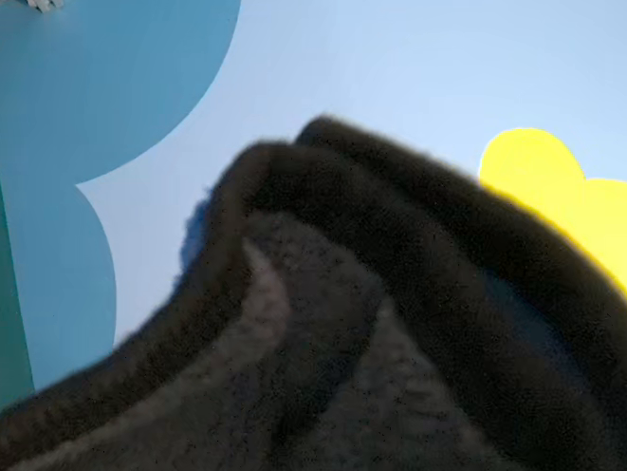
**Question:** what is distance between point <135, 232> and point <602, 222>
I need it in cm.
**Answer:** 44.8

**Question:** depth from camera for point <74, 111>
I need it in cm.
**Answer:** 67.4

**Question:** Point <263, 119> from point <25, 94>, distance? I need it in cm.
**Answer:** 26.4

